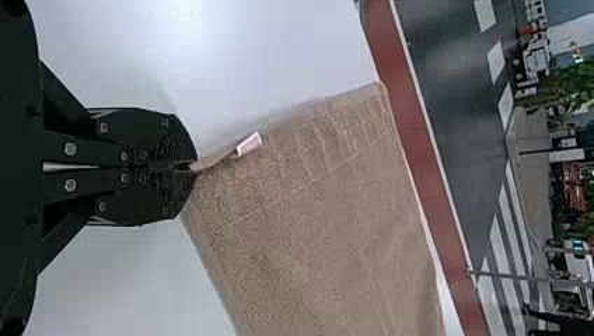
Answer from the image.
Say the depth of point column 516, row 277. approximately 2.85m
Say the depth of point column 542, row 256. approximately 6.66m
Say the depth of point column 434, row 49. approximately 3.31m
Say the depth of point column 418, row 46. approximately 2.93m
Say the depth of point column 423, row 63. approximately 3.00m
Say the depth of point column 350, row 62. approximately 0.40m
